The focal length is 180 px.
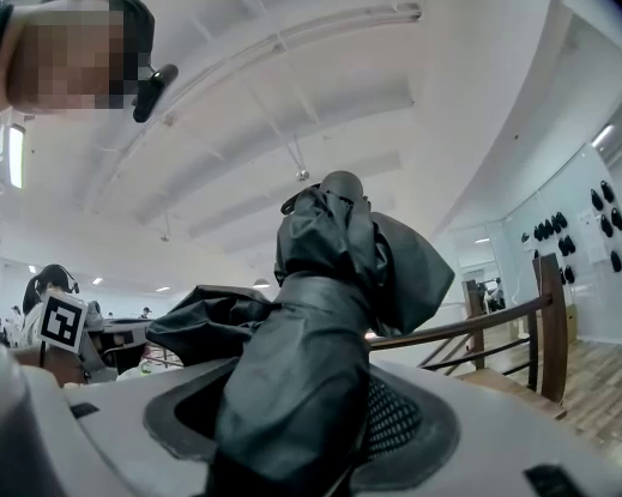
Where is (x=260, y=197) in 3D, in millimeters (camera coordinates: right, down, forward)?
(-1032, -1078, 3625)

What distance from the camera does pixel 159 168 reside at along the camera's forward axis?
217.9 cm

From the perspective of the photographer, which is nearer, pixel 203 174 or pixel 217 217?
pixel 203 174

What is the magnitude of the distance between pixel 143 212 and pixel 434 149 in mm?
4985

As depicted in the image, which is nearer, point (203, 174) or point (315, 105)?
point (315, 105)

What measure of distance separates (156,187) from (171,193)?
11.94 inches

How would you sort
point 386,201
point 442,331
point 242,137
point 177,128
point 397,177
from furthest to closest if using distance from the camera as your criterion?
point 386,201 → point 397,177 → point 242,137 → point 177,128 → point 442,331

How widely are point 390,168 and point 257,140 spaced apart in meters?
2.403

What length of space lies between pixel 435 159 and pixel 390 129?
100.4 cm

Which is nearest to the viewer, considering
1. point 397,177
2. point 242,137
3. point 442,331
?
point 442,331

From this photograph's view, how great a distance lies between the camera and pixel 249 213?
12.574ft

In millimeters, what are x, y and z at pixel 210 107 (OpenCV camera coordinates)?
(-1141, -1680, 1668)

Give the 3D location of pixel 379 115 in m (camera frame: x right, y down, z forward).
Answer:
(0.888, -1.724, 2.021)

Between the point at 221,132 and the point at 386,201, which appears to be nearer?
the point at 221,132

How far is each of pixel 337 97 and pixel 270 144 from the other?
107.5cm

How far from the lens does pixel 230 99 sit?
1.672m

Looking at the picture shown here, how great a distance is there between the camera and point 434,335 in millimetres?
864

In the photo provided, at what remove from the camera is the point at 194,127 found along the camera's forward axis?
72.30 inches

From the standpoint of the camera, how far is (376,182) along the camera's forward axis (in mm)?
3682

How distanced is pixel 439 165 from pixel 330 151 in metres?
1.652

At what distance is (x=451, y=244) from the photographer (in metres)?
2.924

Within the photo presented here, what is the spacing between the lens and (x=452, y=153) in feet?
4.852

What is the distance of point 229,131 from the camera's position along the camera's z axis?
206.2 centimetres
